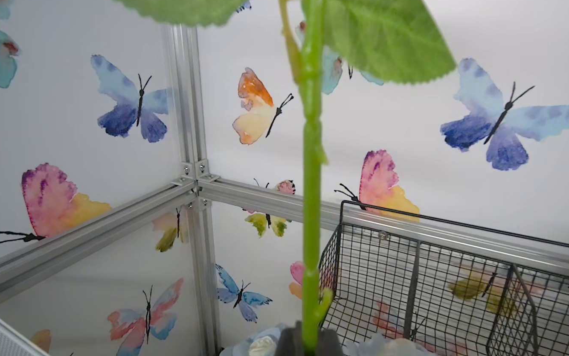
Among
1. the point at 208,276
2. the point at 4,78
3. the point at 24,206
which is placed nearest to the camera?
the point at 4,78

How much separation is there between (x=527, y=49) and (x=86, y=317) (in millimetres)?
670

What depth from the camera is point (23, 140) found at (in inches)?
14.07

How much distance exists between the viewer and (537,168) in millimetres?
317

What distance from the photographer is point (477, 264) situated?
1.204ft

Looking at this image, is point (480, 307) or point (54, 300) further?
point (54, 300)

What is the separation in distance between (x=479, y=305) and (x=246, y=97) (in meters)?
0.45

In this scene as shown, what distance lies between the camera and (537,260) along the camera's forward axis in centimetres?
31.4

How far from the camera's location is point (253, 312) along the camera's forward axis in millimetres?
597

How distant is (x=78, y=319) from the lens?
0.45 metres

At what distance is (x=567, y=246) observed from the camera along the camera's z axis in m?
0.31

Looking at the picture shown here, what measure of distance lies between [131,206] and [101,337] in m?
0.21

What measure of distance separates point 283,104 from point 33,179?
326 mm

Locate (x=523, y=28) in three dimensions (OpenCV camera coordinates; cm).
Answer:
(25.4, -14.9, 28.7)

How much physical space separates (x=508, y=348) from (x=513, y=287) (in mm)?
96

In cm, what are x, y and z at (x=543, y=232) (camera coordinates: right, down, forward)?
(32.1, 6.3, 33.1)

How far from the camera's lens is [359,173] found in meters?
0.41

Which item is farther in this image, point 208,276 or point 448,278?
point 208,276

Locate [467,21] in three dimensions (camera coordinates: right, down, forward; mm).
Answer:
(205, -163, 307)

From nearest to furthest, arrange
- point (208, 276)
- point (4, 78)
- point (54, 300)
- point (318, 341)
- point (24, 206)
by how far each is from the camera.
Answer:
point (318, 341) → point (4, 78) → point (24, 206) → point (54, 300) → point (208, 276)

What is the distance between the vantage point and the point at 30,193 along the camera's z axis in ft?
1.21

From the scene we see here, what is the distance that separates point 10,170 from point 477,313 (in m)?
0.62

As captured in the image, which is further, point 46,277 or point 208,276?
point 208,276
